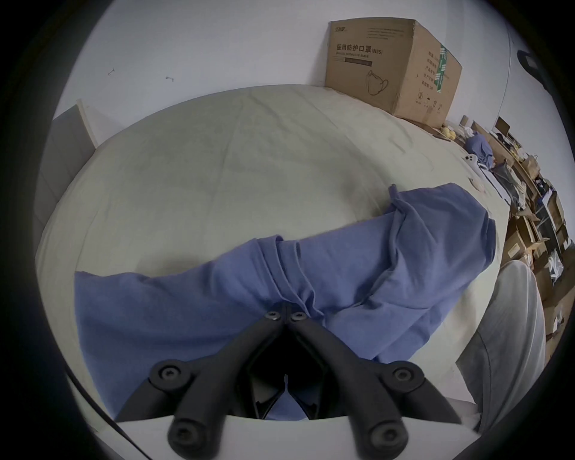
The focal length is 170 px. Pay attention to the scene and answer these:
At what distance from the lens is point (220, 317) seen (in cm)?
9.9

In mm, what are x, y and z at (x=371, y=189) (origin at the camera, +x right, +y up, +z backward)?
(110, 55, -202)

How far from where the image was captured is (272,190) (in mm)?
192

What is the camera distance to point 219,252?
0.144 m

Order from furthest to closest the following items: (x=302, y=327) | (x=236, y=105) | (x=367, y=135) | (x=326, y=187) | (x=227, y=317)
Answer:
1. (x=236, y=105)
2. (x=367, y=135)
3. (x=326, y=187)
4. (x=227, y=317)
5. (x=302, y=327)

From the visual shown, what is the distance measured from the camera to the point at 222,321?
0.098m

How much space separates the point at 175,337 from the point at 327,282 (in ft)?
0.385

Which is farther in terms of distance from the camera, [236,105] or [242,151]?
[236,105]

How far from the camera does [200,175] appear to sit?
0.209 metres

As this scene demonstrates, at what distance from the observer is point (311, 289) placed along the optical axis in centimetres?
11.2

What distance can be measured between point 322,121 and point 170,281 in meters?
0.407

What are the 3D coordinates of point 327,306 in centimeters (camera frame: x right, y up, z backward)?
(2.8, -5.4, -11.2)

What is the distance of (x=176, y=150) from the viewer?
0.846ft

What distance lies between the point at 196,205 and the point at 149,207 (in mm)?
79

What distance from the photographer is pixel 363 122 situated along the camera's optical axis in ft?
1.202

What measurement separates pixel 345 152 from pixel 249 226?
20.6cm

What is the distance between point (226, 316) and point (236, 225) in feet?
0.289

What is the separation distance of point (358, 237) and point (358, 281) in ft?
0.126

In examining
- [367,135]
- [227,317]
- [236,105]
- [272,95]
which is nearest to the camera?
[227,317]

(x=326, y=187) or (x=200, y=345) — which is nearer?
(x=200, y=345)

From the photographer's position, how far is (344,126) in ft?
1.075

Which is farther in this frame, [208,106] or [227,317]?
[208,106]

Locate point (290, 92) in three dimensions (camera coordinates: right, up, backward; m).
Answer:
(0.009, 0.573, -0.555)
